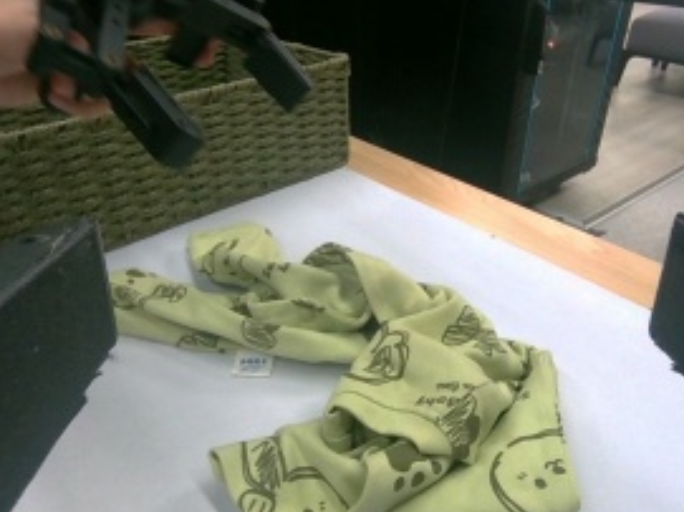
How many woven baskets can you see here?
Just one
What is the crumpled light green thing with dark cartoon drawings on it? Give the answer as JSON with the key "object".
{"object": "a piece of fabric, likely a garment"}
Does the point at (493, 256) appear deeper in the image than the cloth located at (435, 379)?
yes
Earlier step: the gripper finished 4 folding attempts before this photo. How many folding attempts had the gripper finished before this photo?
4 attempts
Based on this photo, what's the distance between the point at (299, 301) and the point at (445, 399)?
122 millimeters
How far is it from the point at (215, 3) over to the cloth located at (435, 379)?
220 millimeters
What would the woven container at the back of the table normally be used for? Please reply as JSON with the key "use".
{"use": "holding or storing items"}
